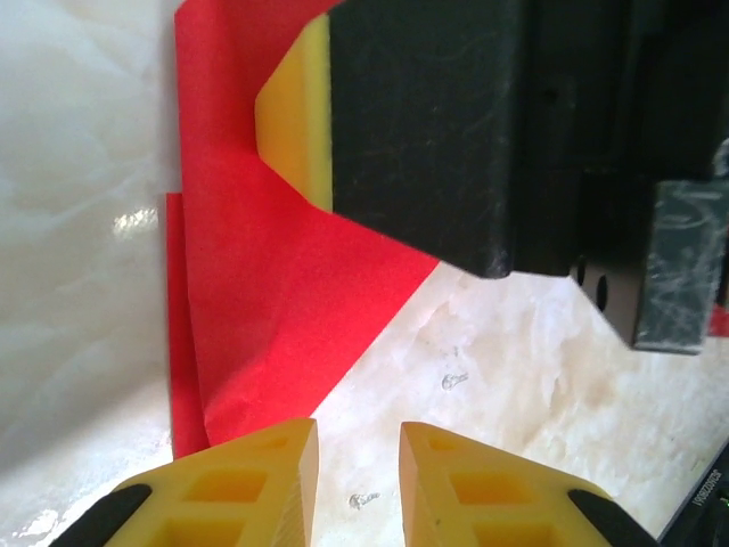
In gripper coordinates, how is the red paper @ (294, 287) offset from the fingertips in centimeters?
Left 1.9 cm, up 1.3 cm, forward 4.4 cm.
